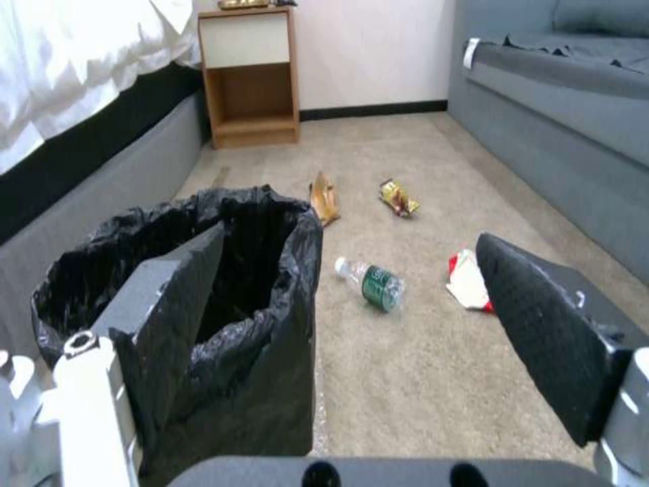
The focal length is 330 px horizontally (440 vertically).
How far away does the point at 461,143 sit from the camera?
4.759 feet

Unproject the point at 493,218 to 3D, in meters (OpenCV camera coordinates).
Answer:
(0.494, -0.049, 0.961)

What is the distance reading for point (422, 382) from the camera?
1.850 feet

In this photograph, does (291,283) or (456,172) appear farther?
(456,172)

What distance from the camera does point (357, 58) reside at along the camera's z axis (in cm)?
175.0

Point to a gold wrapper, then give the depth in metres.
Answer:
(398, 197), 1.034 metres

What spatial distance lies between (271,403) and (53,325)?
21.0 centimetres

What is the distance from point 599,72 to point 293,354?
946mm

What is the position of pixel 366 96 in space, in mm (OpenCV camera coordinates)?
(232, -601, 1830)

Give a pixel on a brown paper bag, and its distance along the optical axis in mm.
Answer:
(324, 199), 989 mm

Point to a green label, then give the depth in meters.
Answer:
[372,283], 0.682 meters

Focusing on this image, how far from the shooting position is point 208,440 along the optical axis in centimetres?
27.4

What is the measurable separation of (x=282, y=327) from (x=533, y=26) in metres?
1.777

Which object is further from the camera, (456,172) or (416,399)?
(456,172)

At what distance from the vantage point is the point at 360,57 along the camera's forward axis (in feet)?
5.734

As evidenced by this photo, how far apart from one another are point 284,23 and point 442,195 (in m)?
0.846

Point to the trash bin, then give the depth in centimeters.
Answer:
[263,365], 26.4 centimeters

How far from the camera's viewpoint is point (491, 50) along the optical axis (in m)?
1.274

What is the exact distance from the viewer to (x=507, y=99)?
119.1 centimetres

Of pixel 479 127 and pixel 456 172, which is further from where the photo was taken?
pixel 479 127

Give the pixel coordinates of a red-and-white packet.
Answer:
(468, 281)

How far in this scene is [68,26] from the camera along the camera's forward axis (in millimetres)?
659
